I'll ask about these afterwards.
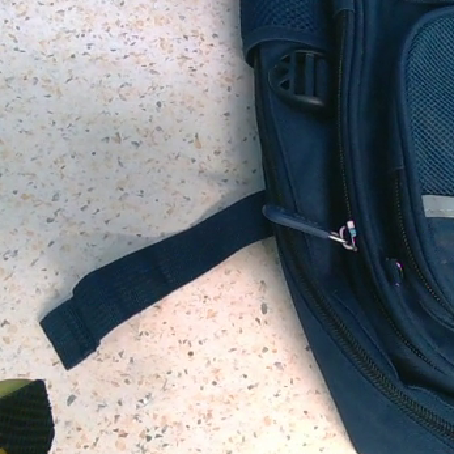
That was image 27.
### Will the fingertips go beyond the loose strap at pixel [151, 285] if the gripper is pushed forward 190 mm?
yep

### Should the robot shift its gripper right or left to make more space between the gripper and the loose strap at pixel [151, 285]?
right

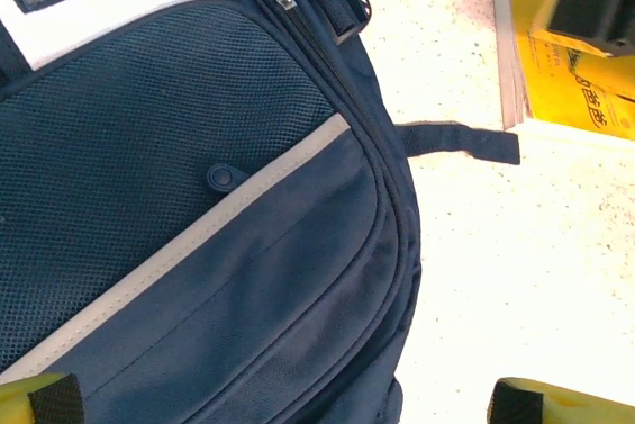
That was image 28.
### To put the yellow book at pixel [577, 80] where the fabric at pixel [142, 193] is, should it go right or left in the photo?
left

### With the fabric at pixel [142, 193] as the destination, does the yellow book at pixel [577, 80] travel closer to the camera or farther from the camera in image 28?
closer

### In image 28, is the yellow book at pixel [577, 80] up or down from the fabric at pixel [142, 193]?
up

